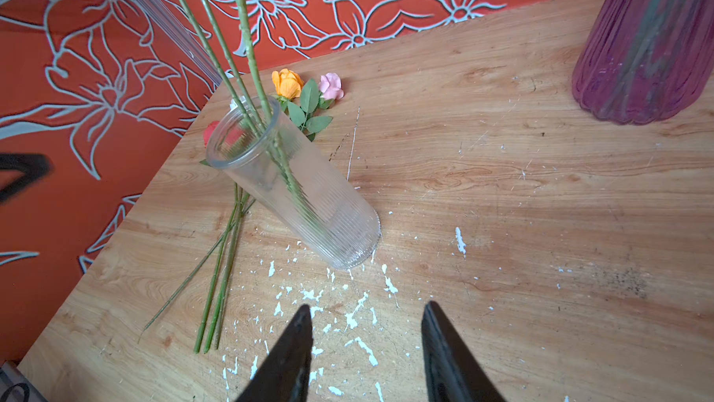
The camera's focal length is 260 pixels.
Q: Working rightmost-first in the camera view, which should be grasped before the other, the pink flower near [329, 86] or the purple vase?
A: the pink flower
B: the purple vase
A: B
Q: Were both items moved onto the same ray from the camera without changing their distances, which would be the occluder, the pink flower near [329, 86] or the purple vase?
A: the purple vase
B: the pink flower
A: A
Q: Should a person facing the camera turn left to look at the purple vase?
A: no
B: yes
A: B
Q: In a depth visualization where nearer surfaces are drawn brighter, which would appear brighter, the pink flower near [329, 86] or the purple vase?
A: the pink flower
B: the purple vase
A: B
